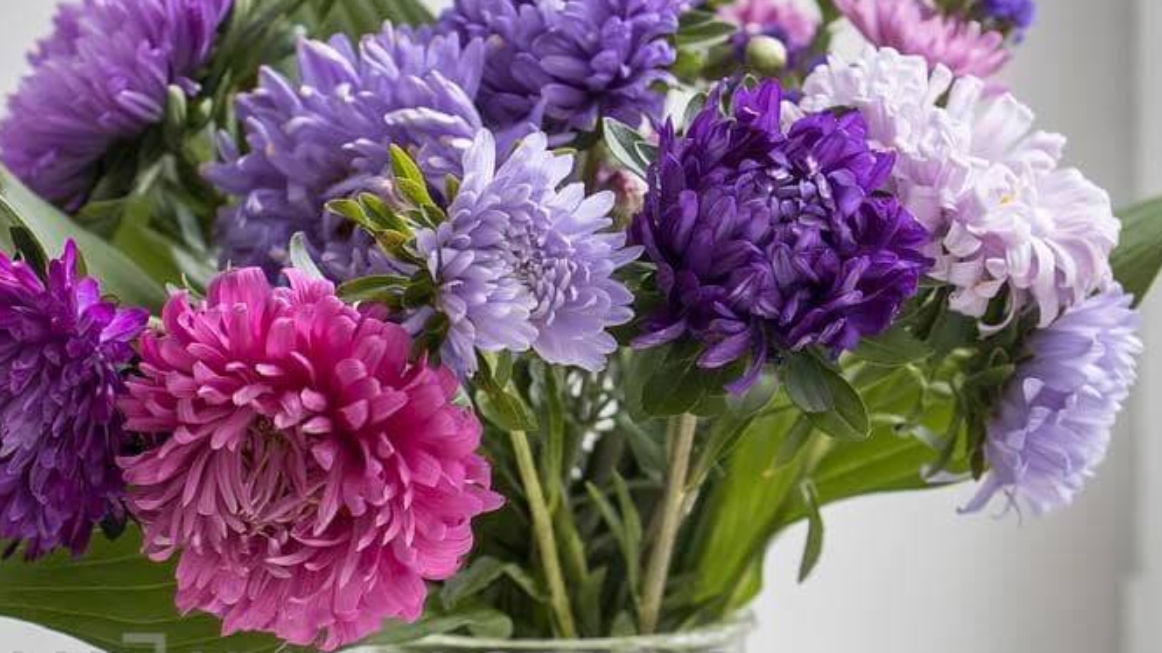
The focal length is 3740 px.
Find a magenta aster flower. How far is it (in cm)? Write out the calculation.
Pixel: (298, 461)
Edges: (167, 301), (422, 608)
Size in pixels = sqrt((422 - 167)^2 + (608 - 301)^2) = 399 px
Real size ≈ 8.5 cm
Depth = focal length * real size / size in pixels = 3740 * 8.5 / 399 = 79.7 cm
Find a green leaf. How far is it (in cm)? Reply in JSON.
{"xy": [44, 587], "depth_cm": 90.1}
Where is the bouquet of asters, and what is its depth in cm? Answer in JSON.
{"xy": [522, 526], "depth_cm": 92.4}
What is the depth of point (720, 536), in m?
0.945
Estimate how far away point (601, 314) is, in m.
0.811
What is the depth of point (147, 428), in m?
0.805
